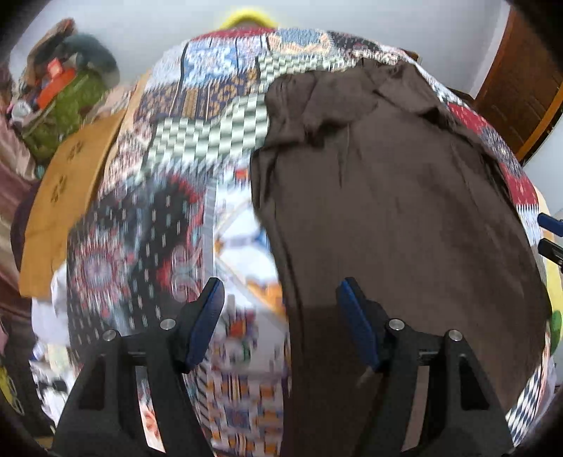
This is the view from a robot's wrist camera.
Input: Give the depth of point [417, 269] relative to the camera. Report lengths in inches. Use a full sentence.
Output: From where the picture was taken, point [417, 269] is about 5.2 in away.
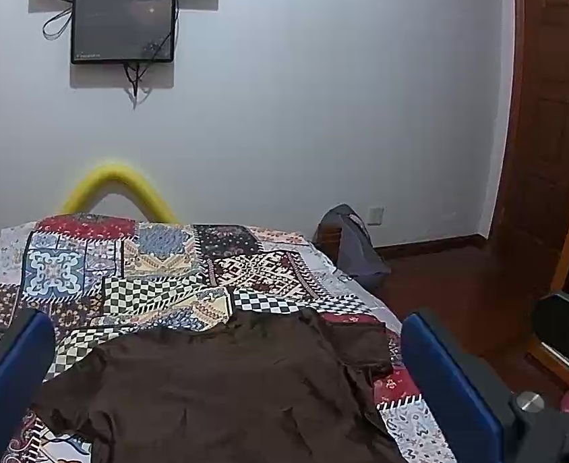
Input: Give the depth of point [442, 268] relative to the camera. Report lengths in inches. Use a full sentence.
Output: From where the picture was taken, point [442, 268] is about 85.9 in away.
